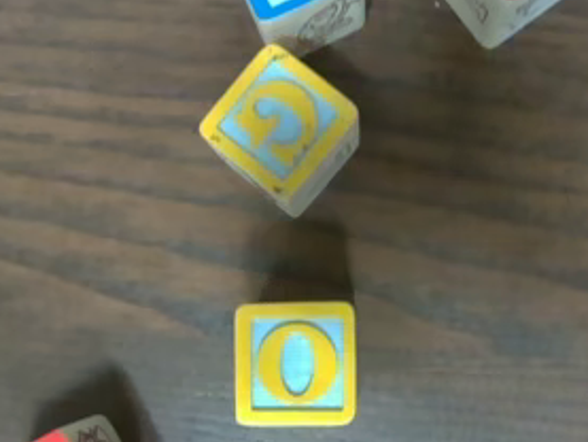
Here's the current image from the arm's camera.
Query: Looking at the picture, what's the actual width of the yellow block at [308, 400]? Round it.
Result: ~3 cm
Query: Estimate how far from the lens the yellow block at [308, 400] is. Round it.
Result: ~17 cm
